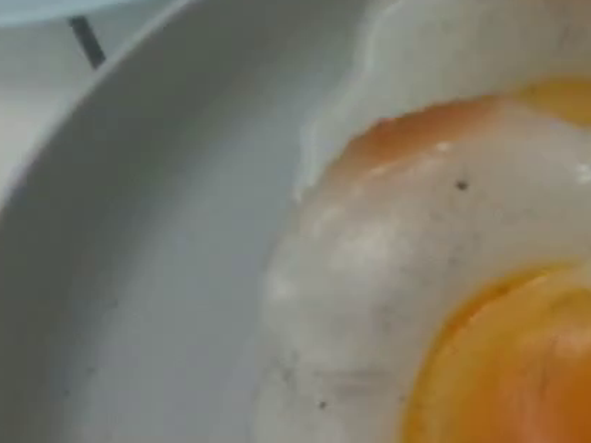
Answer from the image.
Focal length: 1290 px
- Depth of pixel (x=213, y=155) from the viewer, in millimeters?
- Approx. 188 mm.
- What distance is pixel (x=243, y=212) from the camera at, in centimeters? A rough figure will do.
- Approx. 19 cm.
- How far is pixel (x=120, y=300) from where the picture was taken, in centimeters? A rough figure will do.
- Approx. 19 cm.
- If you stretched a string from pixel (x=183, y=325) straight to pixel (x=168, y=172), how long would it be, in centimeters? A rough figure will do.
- Approx. 2 cm.
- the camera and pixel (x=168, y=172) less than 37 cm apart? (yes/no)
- Yes.
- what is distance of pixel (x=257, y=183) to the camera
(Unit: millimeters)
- Approx. 188 mm.
